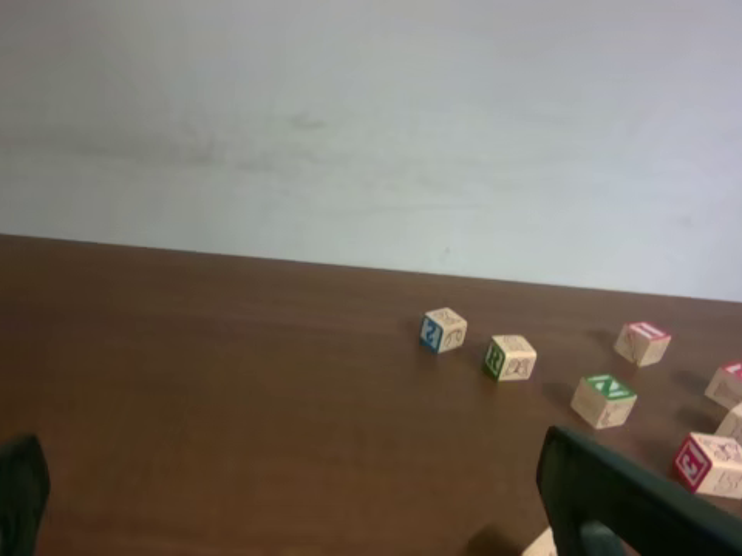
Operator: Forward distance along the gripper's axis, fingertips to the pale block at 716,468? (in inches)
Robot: about 7.0 in
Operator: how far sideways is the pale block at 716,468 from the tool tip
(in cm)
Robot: right by 28.7 cm
